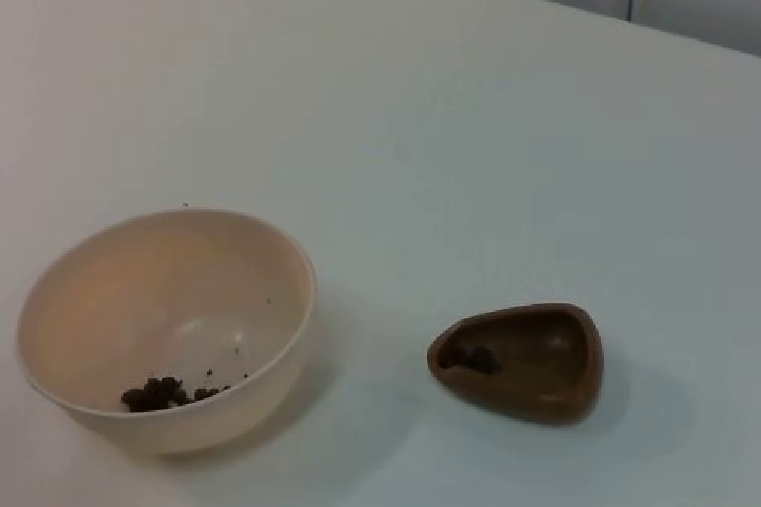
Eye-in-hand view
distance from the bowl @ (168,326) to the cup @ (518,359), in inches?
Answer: I get 7.9in.
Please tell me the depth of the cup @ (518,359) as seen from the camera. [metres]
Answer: Depth: 0.507m.
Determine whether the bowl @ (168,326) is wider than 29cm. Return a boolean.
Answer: False
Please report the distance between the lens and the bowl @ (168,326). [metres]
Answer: Approximately 0.527m.
